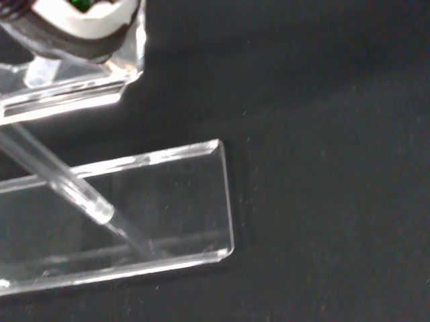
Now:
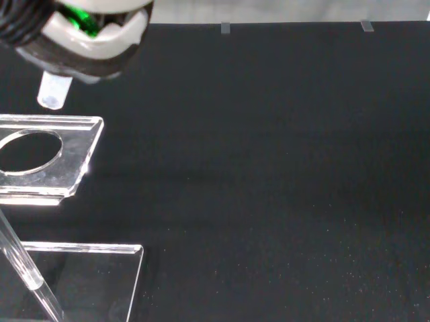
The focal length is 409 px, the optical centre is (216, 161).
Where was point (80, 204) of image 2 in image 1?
[124, 109]
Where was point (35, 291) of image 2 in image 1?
[107, 224]
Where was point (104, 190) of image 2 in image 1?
[147, 84]
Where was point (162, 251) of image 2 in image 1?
[246, 143]
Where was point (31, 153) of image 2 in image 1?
hidden
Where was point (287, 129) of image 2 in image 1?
out of view
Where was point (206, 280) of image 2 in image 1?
[315, 165]
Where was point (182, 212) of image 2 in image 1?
[255, 89]
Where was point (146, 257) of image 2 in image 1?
[228, 154]
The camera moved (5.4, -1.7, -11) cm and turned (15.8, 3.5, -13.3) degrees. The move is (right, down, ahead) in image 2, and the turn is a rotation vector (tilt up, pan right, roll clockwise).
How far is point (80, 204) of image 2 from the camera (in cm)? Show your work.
In image 1: (124, 109)
Lens distortion: small
With the camera's turn undone = (124, 109) rotated by (-15.8, -3.5, 13.3) degrees = (99, 199)
Shift in x = 99 - 80 = 19 px
Pixels from centre = 99 - 216 = -117 px
Depth = (focal length * move right - pixels from centre * move ahead) / shift = (409 * 5.4 - (-117) * (-11)) / 19 = (2208.6 - 1287) / 19 = 921.6 / 19 = 48.5 cm
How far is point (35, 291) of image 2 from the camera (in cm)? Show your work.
In image 1: (107, 224)
Lens distortion: small
With the camera's turn undone = (107, 224) rotated by (-15.8, -3.5, 13.3) degrees = (44, 316)
Shift in y = 316 - 291 = 25 px
Pixels from centre = 316 - 161 = 155 px
Depth = (focal length * move down - pixels from centre * move ahead) / shift = (409 * (-1.7) - 155 * (-11)) / 25 = (-695.3 - (-1705)) / 25 = 1009.7 / 25 = 40.4 cm
